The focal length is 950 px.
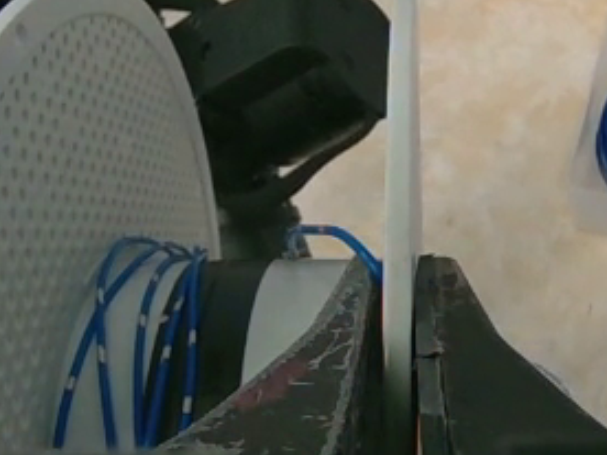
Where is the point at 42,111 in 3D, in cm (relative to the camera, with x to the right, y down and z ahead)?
(-4.3, -2.0, 16.6)

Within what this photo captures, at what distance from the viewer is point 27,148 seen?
0.528 ft

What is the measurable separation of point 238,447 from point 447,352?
30 millimetres

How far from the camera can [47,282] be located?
0.17 m

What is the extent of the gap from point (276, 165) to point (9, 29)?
0.25 m

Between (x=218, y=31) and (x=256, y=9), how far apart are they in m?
0.02

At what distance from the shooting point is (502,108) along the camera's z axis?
632 mm

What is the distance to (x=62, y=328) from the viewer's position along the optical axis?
0.18 meters

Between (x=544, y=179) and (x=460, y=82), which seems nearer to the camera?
(x=544, y=179)

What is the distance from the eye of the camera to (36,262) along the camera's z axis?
16.7 centimetres

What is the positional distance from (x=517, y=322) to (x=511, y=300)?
0.047ft

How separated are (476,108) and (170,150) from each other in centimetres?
44.9

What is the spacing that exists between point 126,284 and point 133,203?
1.9cm

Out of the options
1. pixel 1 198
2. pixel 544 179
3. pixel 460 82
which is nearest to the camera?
pixel 1 198

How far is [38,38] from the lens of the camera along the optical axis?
16.2cm

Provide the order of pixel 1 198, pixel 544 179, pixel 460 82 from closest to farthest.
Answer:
pixel 1 198, pixel 544 179, pixel 460 82

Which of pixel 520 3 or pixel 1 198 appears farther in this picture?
pixel 520 3

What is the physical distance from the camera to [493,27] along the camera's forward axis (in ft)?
2.17

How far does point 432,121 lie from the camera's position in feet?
2.11

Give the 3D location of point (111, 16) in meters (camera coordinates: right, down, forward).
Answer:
(-0.036, -0.041, 0.187)

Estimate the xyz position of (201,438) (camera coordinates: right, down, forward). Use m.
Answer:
(-0.008, 0.017, 0.082)

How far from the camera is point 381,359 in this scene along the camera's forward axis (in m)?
0.11
